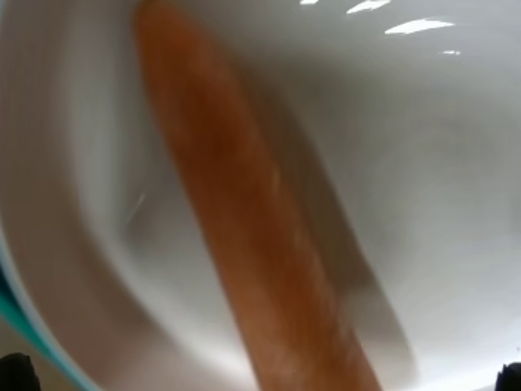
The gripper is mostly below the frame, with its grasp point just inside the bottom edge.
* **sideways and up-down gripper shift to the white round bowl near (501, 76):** Right 5.2 centimetres, up 5.2 centimetres
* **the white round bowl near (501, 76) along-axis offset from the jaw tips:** 3.8 centimetres
